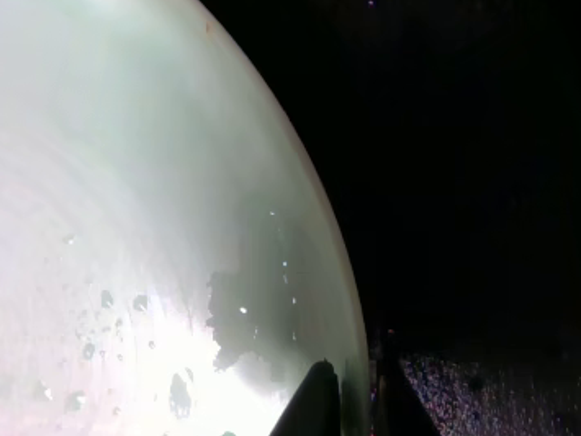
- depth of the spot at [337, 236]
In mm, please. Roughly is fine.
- Approximately 102 mm
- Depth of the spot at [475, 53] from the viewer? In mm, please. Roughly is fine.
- Approximately 93 mm
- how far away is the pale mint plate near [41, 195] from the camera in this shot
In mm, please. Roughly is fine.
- Approximately 111 mm
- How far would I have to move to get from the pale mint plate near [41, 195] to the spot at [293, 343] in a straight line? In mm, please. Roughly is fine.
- Approximately 58 mm
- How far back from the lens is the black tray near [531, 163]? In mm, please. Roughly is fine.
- Approximately 94 mm
